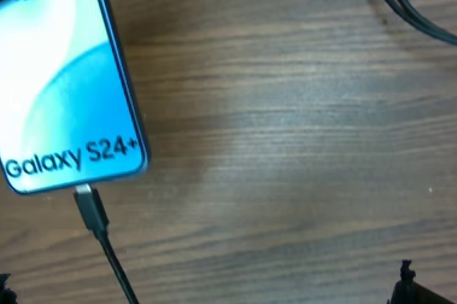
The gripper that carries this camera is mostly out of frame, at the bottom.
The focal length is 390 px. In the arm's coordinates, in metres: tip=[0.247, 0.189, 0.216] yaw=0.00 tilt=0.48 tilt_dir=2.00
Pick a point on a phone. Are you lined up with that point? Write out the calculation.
Phone: pixel (39, 46)
Spot straight below the gripper: (259, 199)
Offset right in the picture ≈ -0.082 m
Offset up in the picture ≈ 0.081 m
Picture right, in the arm's axes = (cos(yaw), sin(yaw)) = (cos(0.00), sin(0.00)) = (1.000, 0.000)
Picture up, in the arm's axes = (-sin(yaw), cos(yaw)) = (0.000, 1.000)
Move = offset right × picture right + offset up × picture up = -0.082 × (1.000, 0.000) + 0.081 × (0.000, 1.000) = (-0.082, 0.081) m
New position = tip + move = (0.247, 0.189) + (-0.082, 0.081) = (0.165, 0.270) m
Distance to move = √((-0.082)² + 0.081²) = 0.115 m
Lined up (within 0.02 m)? 0.115 ≥ 0.02, so no
